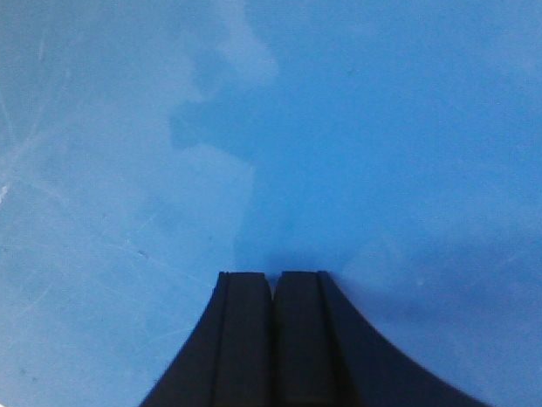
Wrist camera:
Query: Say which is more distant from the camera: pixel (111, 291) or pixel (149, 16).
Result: pixel (111, 291)
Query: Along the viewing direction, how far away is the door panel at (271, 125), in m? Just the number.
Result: 0.114
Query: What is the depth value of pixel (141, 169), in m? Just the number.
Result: 0.122
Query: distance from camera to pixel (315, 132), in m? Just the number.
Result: 0.113
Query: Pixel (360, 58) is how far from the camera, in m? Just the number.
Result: 0.106
